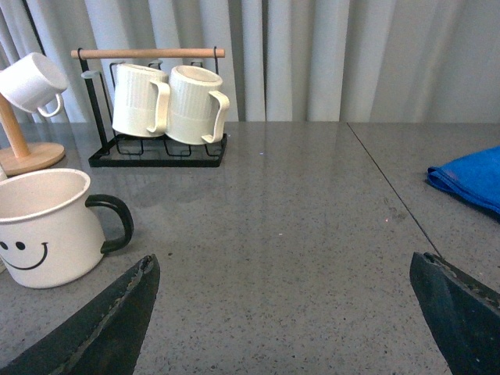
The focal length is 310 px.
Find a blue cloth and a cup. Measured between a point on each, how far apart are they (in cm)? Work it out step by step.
Blue cloth: at (469, 180), depth ≈ 41.9 cm
Cup: at (47, 226), depth ≈ 25.7 cm
Gap across the image ≈ 46.9 cm
Depth gap = 41.9 − 25.7 = 16.2 cm
Total distance = √(gap across the image² + depth gap²) = √(46.9² + 16.2²) = 49.6 cm
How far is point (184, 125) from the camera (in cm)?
45.0
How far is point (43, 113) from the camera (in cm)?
49.6
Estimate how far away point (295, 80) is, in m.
0.689
